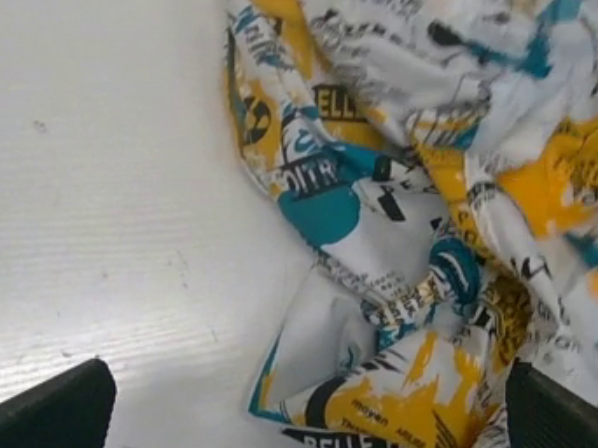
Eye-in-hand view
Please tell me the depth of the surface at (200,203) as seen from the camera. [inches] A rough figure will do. 14
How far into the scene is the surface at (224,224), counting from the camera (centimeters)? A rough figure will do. 36
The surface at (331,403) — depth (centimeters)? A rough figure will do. 30
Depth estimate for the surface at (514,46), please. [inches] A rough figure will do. 15
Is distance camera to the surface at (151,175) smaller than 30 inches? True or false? true
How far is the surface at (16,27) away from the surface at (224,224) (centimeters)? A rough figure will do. 14
